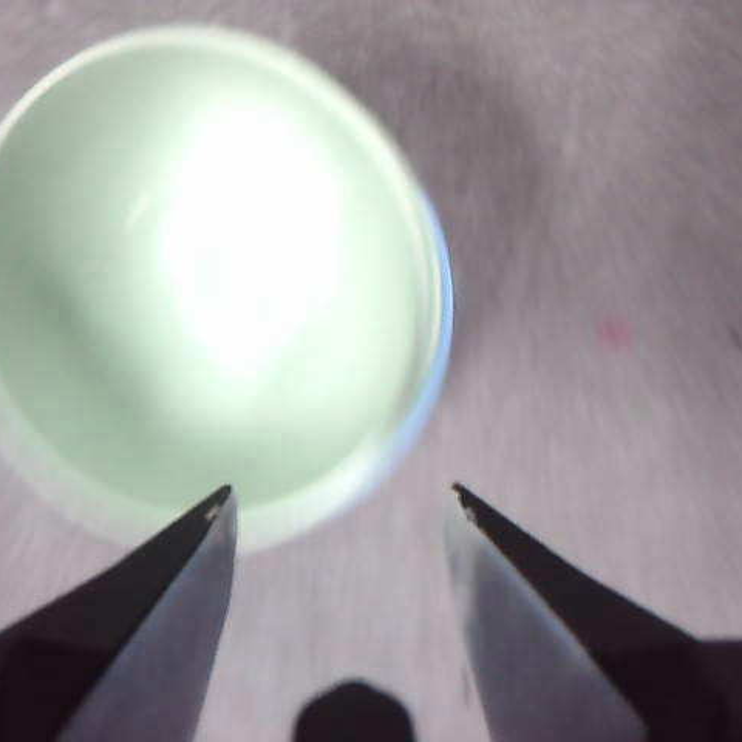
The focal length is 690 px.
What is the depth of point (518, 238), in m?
0.245
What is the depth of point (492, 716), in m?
0.107
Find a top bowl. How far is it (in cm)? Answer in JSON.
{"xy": [201, 263], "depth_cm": 25.3}
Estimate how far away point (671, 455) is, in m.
0.227
